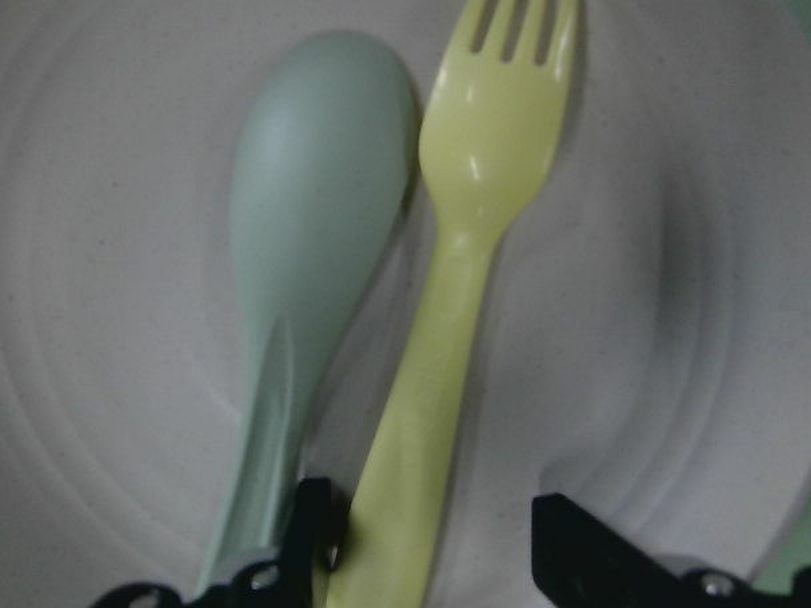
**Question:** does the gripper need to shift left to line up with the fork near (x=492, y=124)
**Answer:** No

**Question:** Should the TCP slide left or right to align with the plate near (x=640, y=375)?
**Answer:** Right

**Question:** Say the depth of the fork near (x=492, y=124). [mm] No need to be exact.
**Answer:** 137 millimeters

